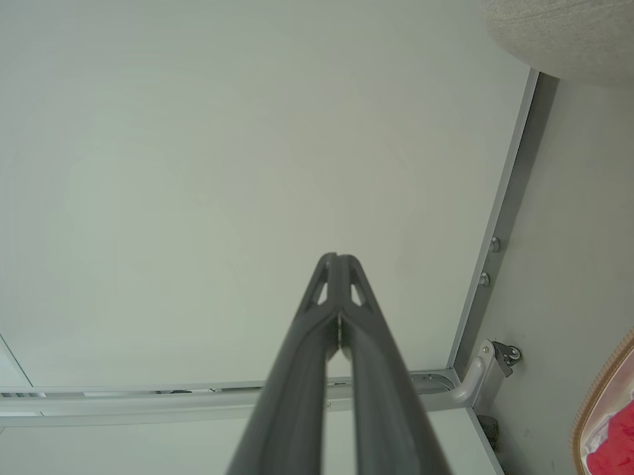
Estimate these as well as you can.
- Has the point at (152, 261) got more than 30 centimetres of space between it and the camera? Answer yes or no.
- yes
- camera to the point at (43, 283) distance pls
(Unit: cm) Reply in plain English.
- Measured from the camera, the point at (43, 283) is 72.4 centimetres away.
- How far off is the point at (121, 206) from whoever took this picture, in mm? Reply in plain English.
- From the viewpoint of this photo, the point at (121, 206) is 648 millimetres away.
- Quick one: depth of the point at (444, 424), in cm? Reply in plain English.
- The range from the camera to the point at (444, 424) is 75.6 centimetres.
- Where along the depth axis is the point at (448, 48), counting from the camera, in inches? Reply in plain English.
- The z-distance from the camera to the point at (448, 48) is 21.5 inches.
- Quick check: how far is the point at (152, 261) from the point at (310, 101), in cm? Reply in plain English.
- Measured point to point, the point at (152, 261) and the point at (310, 101) are 47.4 centimetres apart.
